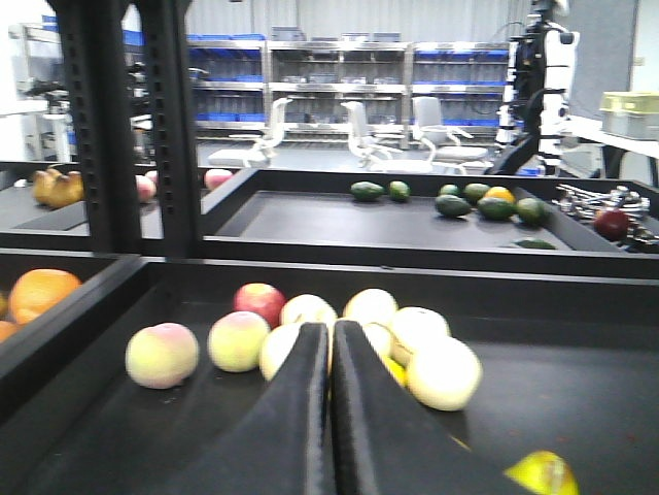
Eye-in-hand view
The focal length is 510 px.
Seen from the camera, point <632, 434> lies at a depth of 54 centimeters.
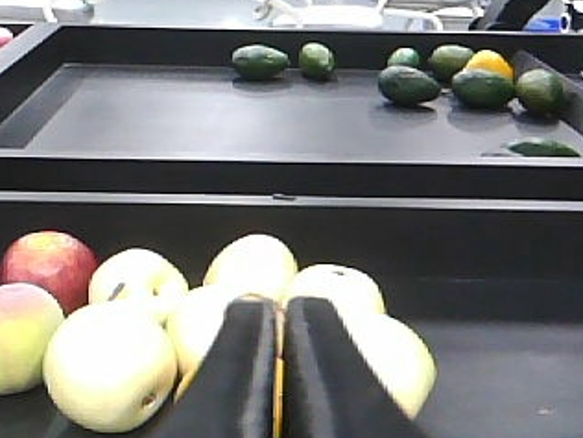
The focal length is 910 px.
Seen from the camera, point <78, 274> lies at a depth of 72 centimeters.
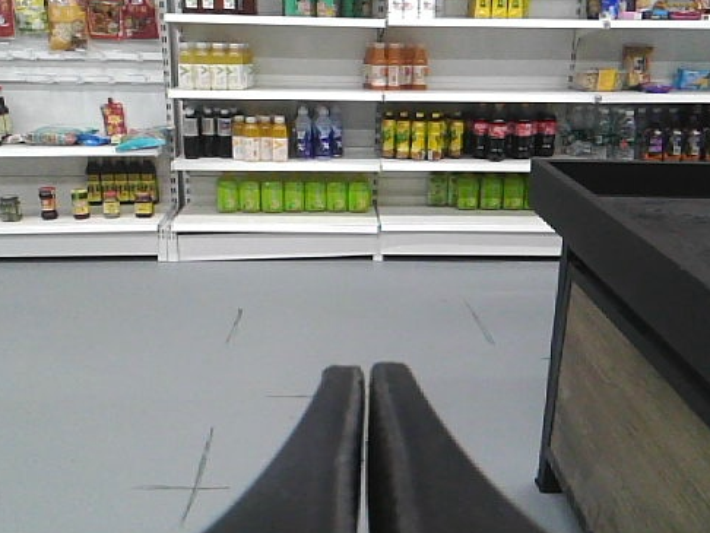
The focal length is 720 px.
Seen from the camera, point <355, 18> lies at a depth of 283 centimeters.
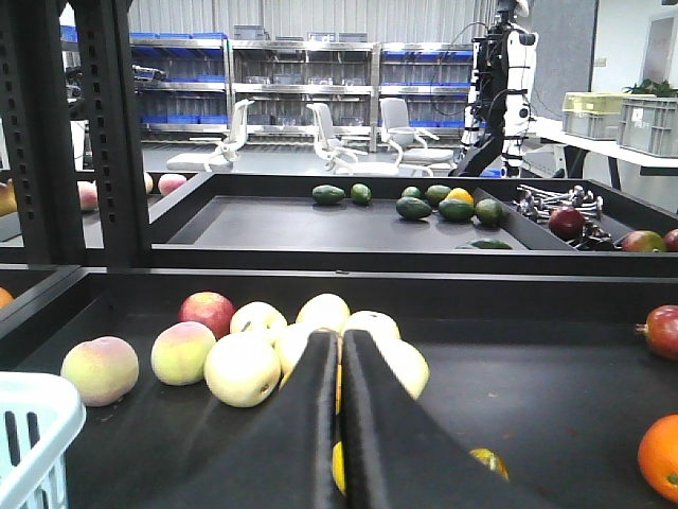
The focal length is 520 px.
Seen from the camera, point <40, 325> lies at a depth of 68 centimeters.
